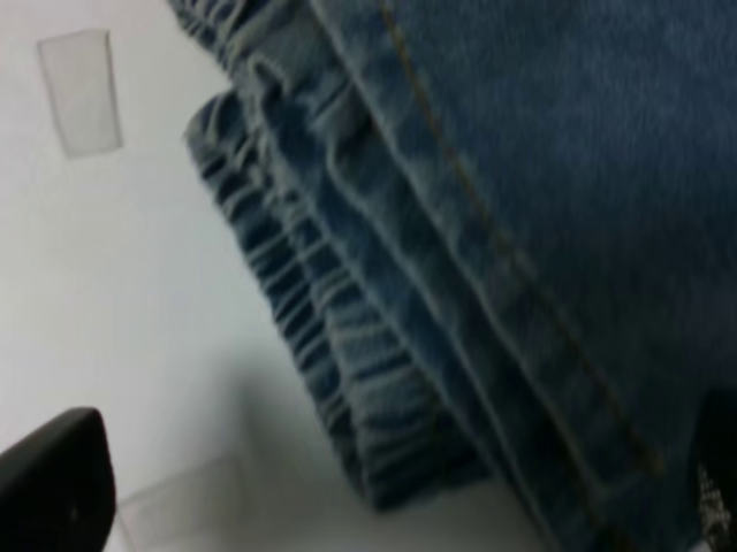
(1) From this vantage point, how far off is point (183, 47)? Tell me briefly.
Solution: Somewhere near 177 mm.
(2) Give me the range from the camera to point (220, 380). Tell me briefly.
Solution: Looks like 176 mm.
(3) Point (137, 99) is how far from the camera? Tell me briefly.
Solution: Approximately 175 mm.
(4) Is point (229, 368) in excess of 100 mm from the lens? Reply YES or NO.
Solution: YES
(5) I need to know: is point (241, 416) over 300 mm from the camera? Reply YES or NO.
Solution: NO
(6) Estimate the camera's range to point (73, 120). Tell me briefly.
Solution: The camera is 171 mm from point (73, 120).
